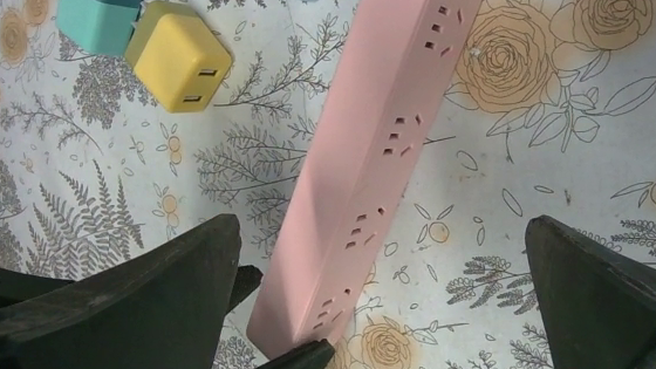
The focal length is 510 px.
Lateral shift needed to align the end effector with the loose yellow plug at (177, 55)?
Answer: Left 102 mm.
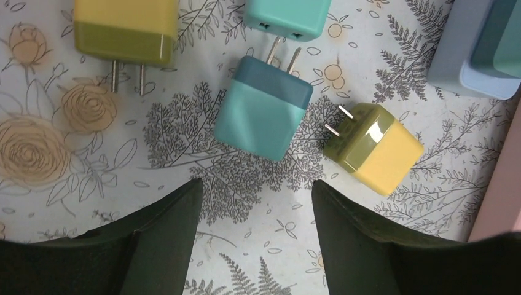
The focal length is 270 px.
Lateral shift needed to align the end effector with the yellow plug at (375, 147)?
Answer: Right 66 mm.
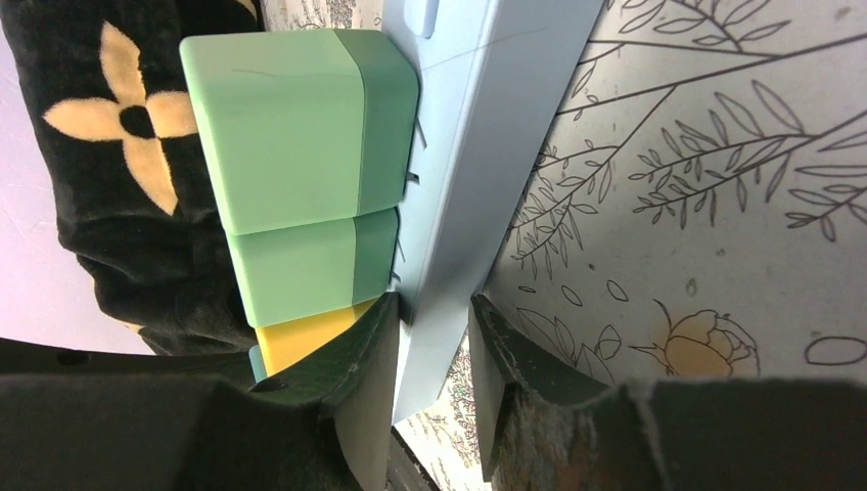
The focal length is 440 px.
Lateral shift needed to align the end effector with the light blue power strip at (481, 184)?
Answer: Right 11 mm.
